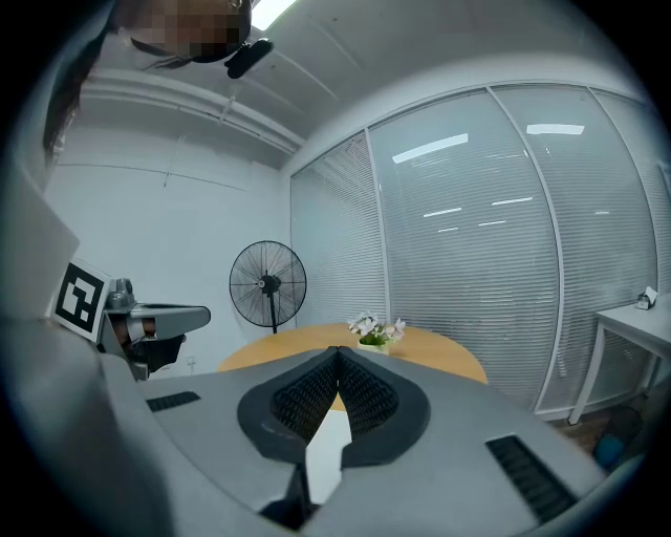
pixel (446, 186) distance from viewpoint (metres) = 0.828
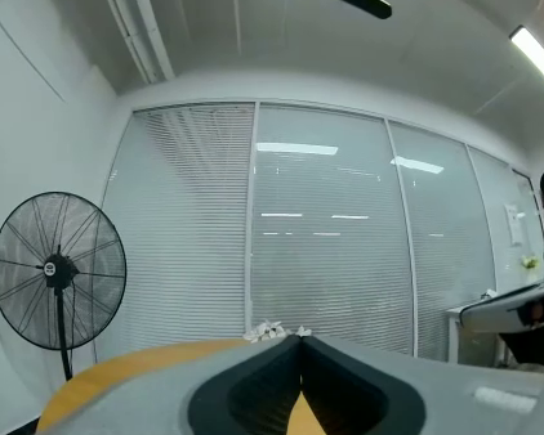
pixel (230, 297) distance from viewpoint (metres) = 1.036
